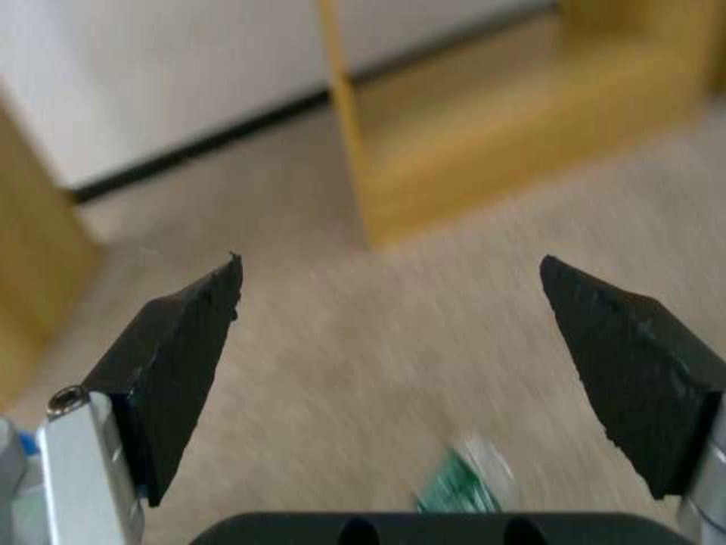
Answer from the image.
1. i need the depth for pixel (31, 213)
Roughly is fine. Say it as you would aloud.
Twenty-four inches
